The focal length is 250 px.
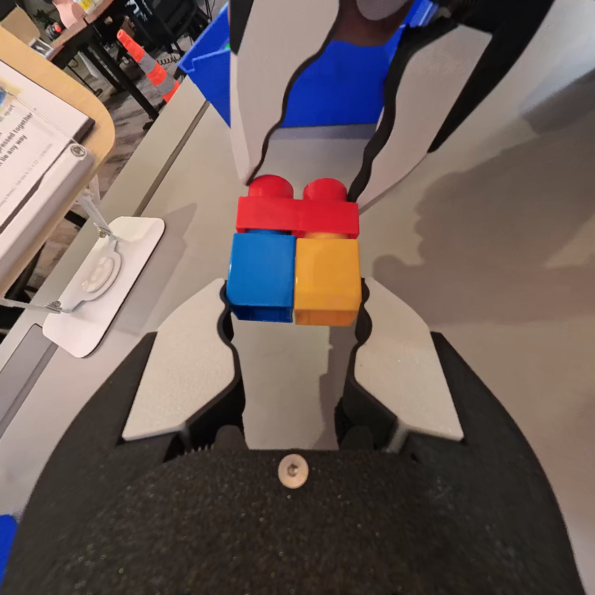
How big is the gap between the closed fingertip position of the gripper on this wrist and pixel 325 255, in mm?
30

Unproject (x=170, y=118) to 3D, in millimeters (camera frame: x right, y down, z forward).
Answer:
(-283, -401, 558)

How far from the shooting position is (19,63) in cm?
25.0

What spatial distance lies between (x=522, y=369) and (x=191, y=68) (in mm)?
508

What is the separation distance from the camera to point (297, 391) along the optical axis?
20.5 centimetres

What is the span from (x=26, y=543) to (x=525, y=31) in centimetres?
19.2

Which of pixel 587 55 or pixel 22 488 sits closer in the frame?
pixel 587 55

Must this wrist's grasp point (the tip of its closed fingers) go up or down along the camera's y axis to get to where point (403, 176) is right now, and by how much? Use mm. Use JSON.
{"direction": "up", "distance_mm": 53}

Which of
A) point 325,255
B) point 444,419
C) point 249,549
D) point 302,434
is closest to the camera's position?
point 249,549

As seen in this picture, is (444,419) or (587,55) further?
(587,55)

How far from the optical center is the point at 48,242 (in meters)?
2.38

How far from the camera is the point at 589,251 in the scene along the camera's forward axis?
0.17 meters

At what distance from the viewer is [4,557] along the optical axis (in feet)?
0.73

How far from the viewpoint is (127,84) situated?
2.15 m

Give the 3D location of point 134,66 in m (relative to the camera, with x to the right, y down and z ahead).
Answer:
(-2.527, -3.592, 3.882)

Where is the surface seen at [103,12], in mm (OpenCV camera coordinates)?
(-1340, -1973, 1729)

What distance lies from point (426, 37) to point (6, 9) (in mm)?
3669

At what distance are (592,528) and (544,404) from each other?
56mm

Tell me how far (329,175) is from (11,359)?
22.43 inches

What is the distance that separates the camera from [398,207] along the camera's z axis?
0.24 meters

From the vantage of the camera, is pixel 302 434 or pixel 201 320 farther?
pixel 302 434

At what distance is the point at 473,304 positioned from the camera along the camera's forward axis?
181 mm

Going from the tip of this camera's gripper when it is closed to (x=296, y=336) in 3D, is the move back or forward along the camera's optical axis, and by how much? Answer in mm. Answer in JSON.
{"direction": "forward", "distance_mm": 82}

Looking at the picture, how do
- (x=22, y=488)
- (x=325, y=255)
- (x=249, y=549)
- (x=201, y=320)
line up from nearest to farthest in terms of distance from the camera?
1. (x=249, y=549)
2. (x=201, y=320)
3. (x=325, y=255)
4. (x=22, y=488)

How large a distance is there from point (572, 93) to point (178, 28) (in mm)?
3126

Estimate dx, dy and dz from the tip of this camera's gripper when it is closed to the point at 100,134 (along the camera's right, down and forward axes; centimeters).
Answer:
(-22.3, -17.6, 14.1)

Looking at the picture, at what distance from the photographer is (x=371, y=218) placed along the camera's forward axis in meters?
0.24
